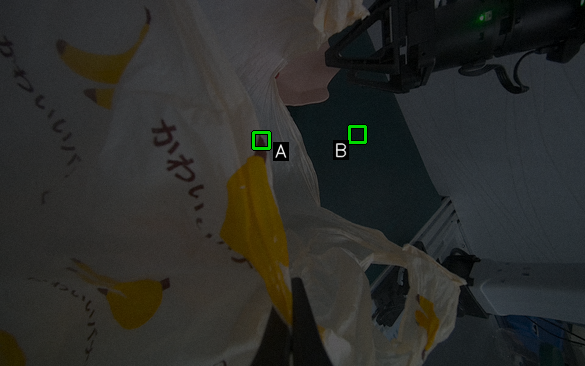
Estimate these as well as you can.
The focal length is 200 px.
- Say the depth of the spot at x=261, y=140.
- 6.6 cm
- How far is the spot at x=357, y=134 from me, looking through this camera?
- 46.7 cm
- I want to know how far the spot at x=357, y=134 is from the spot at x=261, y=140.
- 44.1 cm
